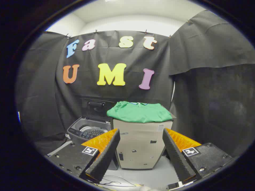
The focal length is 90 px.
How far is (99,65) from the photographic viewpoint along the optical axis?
1.00 metres

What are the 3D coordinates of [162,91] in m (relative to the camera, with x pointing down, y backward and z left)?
(-0.052, -0.995, -0.436)

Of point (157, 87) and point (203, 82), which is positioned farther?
point (157, 87)

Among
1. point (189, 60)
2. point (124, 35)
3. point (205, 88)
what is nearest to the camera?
point (205, 88)

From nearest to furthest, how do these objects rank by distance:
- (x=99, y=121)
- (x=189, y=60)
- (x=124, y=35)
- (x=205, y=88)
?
(x=205, y=88), (x=189, y=60), (x=99, y=121), (x=124, y=35)

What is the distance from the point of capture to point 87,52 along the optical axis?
3.191 ft

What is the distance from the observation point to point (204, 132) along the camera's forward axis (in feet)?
1.31

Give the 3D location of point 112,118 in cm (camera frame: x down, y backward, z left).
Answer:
(14.1, -44.1, 8.6)

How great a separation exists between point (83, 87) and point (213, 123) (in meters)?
1.45

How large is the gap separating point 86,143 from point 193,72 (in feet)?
2.89

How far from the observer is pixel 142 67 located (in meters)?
1.00

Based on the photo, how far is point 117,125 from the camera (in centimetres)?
44.0

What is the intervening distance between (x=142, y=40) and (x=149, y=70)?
528 mm

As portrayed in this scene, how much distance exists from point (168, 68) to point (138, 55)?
43.4cm

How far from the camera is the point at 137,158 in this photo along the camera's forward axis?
488 mm

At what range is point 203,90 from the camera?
1.569 ft

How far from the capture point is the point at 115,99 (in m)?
1.08

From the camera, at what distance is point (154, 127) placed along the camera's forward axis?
0.43 m

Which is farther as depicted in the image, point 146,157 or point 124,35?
point 124,35

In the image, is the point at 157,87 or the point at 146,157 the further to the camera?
the point at 157,87

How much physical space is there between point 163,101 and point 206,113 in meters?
0.60

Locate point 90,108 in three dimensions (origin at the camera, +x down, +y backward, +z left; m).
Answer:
(0.139, -0.770, 0.369)

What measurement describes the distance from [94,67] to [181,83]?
3.578 ft
